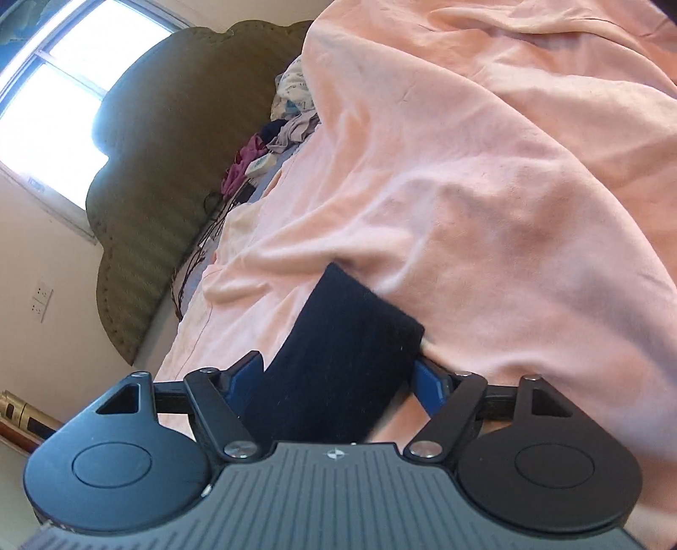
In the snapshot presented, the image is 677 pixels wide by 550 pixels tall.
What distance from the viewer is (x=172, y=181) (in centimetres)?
112.4

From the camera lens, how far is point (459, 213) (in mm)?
123

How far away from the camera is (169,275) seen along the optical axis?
3.843 ft

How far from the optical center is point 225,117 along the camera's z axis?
1.19 meters

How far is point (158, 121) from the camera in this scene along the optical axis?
1.04 metres

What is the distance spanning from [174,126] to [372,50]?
1200 mm

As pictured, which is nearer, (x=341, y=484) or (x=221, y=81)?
(x=341, y=484)

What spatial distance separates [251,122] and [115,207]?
2.277 ft

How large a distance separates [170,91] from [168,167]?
36.1 cm

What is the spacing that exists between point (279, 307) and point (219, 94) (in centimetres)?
134.4

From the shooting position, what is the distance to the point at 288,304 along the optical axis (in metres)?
0.22

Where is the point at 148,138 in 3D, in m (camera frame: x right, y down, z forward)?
(-0.769, -0.598, 1.038)

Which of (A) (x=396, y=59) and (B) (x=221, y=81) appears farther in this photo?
(B) (x=221, y=81)

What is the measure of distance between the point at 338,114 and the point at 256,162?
71.0cm

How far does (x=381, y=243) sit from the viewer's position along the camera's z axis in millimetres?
160

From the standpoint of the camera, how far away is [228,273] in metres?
0.33

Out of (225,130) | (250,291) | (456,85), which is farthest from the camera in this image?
(225,130)

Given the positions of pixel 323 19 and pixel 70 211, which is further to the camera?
pixel 70 211

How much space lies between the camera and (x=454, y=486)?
45 mm

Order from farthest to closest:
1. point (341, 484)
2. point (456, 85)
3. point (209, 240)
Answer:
1. point (209, 240)
2. point (456, 85)
3. point (341, 484)

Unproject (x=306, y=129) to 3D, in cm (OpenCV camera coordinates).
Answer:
(-7.2, -40.1, 75.2)

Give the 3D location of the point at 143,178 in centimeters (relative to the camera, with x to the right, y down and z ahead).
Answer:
(-77.3, -42.5, 105.9)

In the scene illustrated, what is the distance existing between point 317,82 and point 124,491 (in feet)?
1.32
